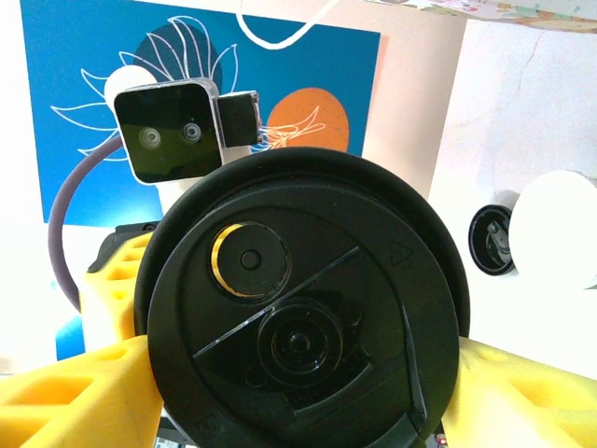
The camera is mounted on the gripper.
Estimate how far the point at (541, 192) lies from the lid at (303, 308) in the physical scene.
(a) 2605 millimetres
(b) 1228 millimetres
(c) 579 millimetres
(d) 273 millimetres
d
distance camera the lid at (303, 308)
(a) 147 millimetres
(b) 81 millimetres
b
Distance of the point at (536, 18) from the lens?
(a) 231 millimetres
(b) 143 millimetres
a
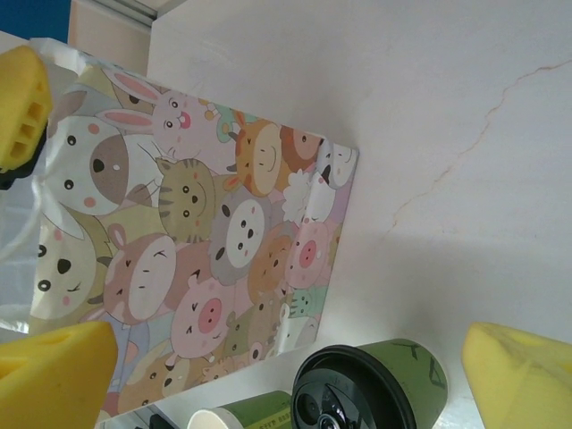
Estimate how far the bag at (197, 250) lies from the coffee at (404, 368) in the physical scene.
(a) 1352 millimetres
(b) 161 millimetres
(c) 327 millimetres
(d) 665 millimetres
b
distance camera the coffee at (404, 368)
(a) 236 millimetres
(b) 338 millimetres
a
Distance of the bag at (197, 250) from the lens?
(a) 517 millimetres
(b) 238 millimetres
b
